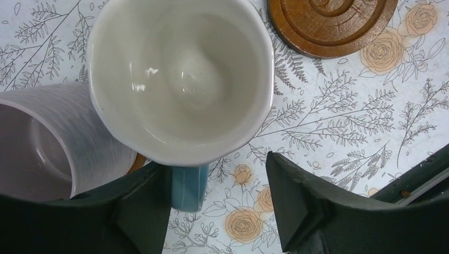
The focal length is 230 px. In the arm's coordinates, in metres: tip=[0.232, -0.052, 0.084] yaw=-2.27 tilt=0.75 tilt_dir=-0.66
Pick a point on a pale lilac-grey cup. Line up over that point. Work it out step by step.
Pale lilac-grey cup: pixel (48, 143)
Spot straight below the gripper: (226, 139)
Gap right in the picture ≈ -0.168 m
Gap up in the picture ≈ -0.003 m
Picture right, in the arm's axes = (cos(yaw), sin(yaw)) = (cos(-2.27), sin(-2.27)) = (-0.644, -0.765)
Picture up, in the arm's axes = (-sin(yaw), cos(yaw)) = (0.765, -0.644)
Move = gap right · picture right + gap up · picture up = -0.168 · (-0.644, -0.765) + (-0.003) · (0.765, -0.644) = (0.106, 0.130) m
Goal = tip + move = (0.232, -0.052) + (0.106, 0.130) = (0.338, 0.078) m
Distance to move = √(0.106² + 0.130²) = 0.168 m
Already lined up (within 0.02 m)? 0.168 ≥ 0.02, so no
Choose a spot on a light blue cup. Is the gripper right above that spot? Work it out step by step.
Light blue cup: pixel (180, 79)
Spot straight below the gripper: (226, 139)
Gap right in the picture ≈ -0.019 m
Gap up in the picture ≈ 0.047 m
Picture right, in the arm's axes = (cos(yaw), sin(yaw)) = (cos(-2.27), sin(-2.27)) = (-0.644, -0.765)
Picture up, in the arm's axes = (-sin(yaw), cos(yaw)) = (0.765, -0.644)
Move = gap right · picture right + gap up · picture up = -0.019 · (-0.644, -0.765) + 0.047 · (0.765, -0.644) = (0.048, -0.016) m
Goal = tip + move = (0.232, -0.052) + (0.048, -0.016) = (0.280, -0.068) m
Distance to move = √(0.048² + (-0.016)²) = 0.051 m
Lined up (within 0.02 m)? 0.051 ≥ 0.02, so no
